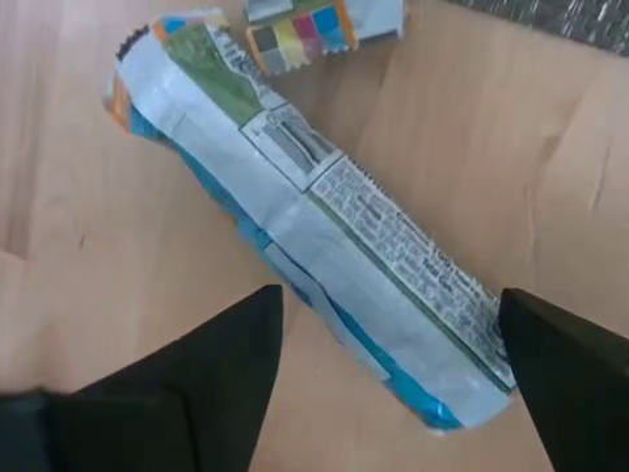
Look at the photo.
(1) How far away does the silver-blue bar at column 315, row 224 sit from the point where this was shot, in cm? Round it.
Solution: 10 cm
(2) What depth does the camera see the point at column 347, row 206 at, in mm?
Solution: 97 mm
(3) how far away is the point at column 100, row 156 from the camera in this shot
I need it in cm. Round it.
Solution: 14 cm
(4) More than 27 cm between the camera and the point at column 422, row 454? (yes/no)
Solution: no
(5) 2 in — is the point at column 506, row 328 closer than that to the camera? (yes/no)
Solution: no
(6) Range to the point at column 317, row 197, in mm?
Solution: 96 mm
